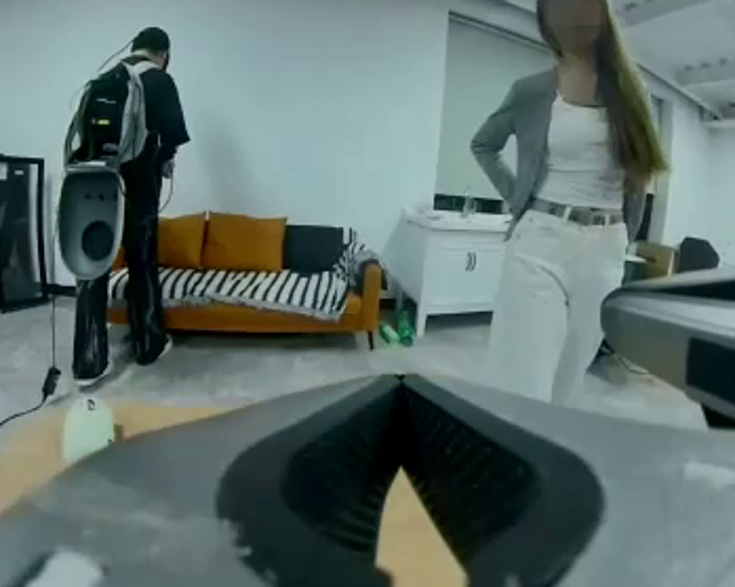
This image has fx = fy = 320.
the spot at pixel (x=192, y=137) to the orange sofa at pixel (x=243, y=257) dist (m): 0.88
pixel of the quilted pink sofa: Not found.
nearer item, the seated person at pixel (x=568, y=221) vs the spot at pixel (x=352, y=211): Not visible.
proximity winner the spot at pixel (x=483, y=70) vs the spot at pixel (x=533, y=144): spot at pixel (x=533, y=144)
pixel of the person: (x=563, y=217)
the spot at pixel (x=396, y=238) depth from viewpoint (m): 2.32
